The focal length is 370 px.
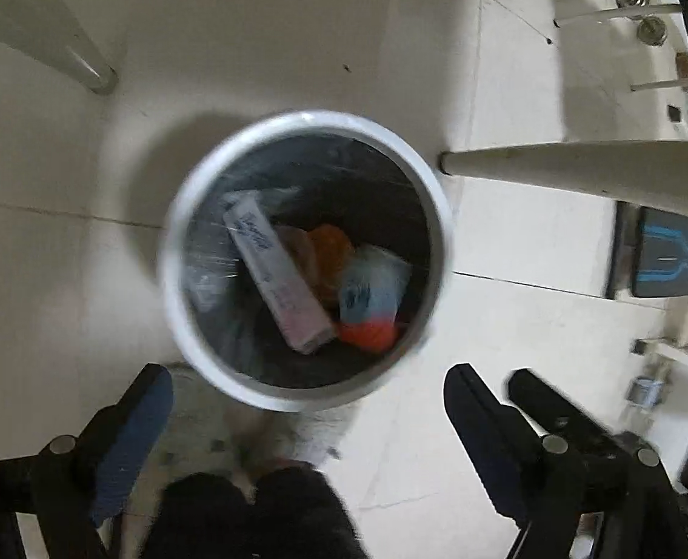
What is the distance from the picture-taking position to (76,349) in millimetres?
467

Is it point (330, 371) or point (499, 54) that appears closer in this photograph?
point (330, 371)

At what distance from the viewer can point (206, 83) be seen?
0.459 m

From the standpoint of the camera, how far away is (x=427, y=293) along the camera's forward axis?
1.204ft

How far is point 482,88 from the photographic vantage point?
0.638m

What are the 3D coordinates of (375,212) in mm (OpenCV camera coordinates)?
(37, -76, 418)

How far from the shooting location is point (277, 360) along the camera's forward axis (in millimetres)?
385

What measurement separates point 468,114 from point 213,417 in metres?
0.708

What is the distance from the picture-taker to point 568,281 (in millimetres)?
891

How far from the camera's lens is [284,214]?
1.633ft

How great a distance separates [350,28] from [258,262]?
1.382 ft

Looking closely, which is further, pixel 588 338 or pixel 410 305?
pixel 588 338

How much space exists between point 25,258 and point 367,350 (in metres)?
0.512

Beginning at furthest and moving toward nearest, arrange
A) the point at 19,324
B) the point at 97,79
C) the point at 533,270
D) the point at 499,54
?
the point at 533,270 > the point at 499,54 > the point at 19,324 > the point at 97,79

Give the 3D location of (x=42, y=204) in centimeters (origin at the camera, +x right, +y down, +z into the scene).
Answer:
(-43.7, -10.6, 40.1)

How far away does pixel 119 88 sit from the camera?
16.13 inches

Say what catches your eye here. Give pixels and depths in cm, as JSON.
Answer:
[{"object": "white round trash bin", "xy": [181, 238], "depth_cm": 28.5}, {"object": "orange wrapper", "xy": [330, 245], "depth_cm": 47.2}, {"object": "white box", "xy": [276, 285], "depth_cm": 41.6}]

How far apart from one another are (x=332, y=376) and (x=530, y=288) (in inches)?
25.81
